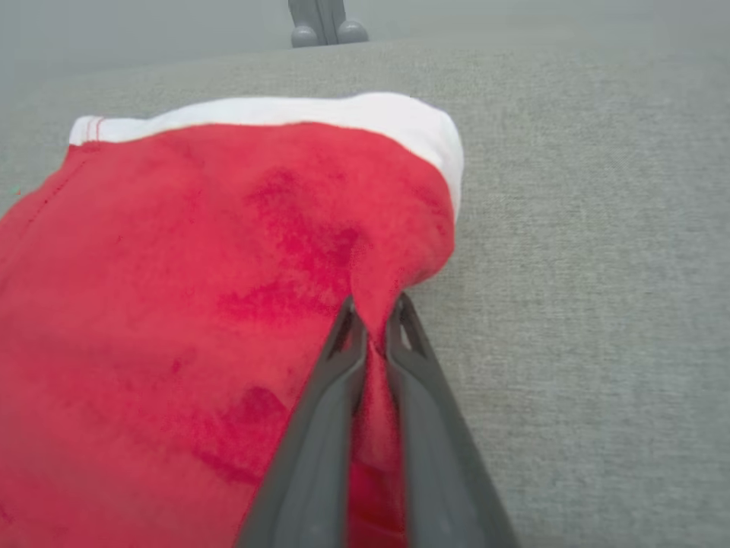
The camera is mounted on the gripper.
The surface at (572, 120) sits 19 cm from the camera.
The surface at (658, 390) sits 12 cm from the camera.
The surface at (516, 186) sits 17 cm from the camera.
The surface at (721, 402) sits 12 cm from the camera.
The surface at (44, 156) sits 23 cm from the camera.
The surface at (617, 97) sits 19 cm from the camera.
